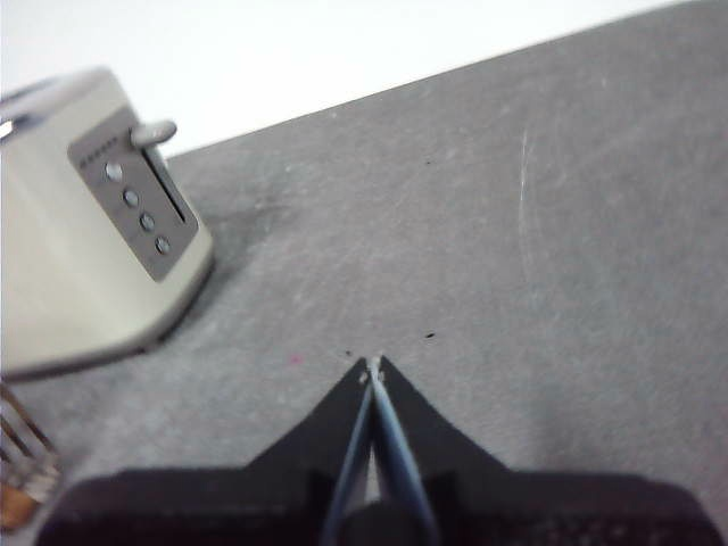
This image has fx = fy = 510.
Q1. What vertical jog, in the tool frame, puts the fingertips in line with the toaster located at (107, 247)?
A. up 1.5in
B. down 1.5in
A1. B

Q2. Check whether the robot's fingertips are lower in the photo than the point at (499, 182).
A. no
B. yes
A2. B

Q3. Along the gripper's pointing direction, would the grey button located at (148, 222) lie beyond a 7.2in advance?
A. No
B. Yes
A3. B

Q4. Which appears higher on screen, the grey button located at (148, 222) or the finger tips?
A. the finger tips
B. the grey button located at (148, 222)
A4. B

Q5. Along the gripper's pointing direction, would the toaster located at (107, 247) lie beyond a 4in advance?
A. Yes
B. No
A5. A

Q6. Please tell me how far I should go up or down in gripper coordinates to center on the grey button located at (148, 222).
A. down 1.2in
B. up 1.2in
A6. A

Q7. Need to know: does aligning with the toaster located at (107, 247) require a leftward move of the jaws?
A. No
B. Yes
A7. B

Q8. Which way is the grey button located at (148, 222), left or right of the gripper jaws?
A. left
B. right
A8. A

